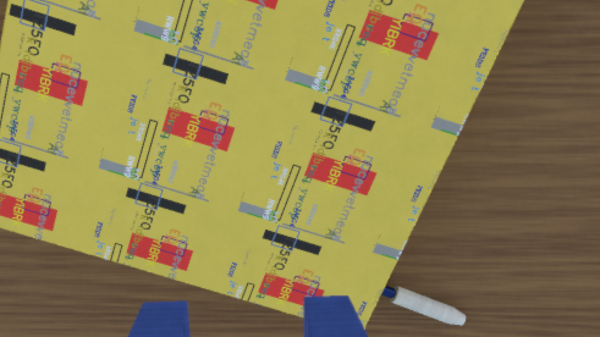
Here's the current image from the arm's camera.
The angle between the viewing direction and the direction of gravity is 25 degrees.
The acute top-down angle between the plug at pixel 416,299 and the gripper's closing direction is 24 degrees.
